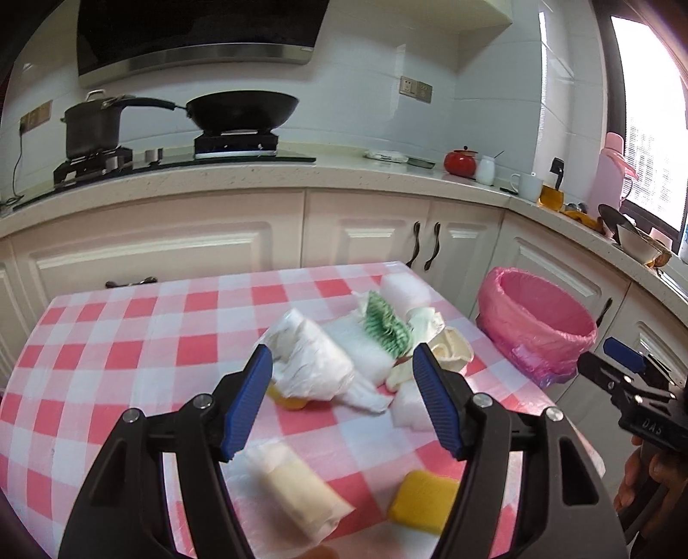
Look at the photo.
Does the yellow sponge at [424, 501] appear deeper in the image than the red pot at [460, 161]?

No

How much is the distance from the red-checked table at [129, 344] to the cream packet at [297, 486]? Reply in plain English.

distance from the red-checked table at [129, 344] to the cream packet at [297, 486] is roughly 294 millimetres

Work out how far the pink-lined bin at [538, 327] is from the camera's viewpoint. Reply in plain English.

The distance between the lens and the pink-lined bin at [538, 327] is 300 millimetres.

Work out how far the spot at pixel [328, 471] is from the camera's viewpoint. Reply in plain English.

The spot at pixel [328, 471] sits 193 millimetres from the camera.

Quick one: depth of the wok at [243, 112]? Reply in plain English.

The image puts the wok at [243, 112] at a depth of 490 millimetres.

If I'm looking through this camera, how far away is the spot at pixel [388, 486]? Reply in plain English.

The image puts the spot at pixel [388, 486] at a depth of 182 millimetres.

